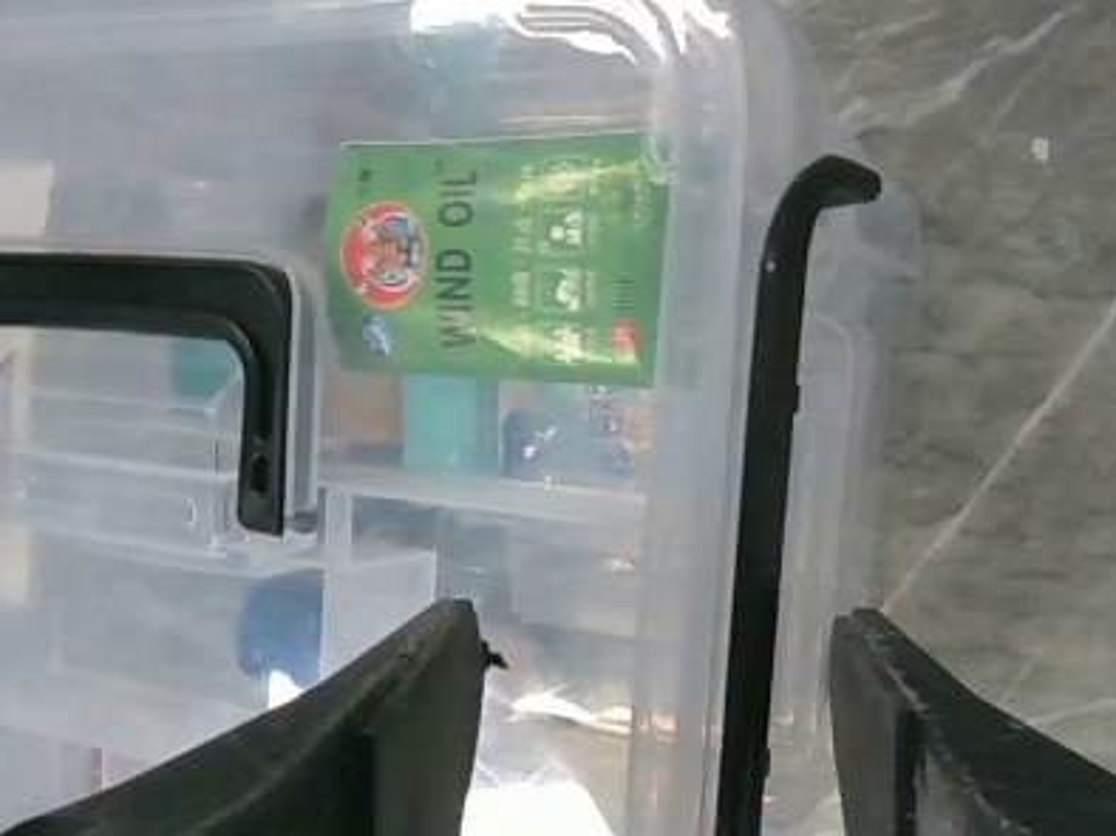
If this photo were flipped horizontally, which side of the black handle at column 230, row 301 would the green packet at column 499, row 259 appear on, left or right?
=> Left.
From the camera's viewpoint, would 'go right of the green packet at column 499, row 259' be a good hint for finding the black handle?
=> No.
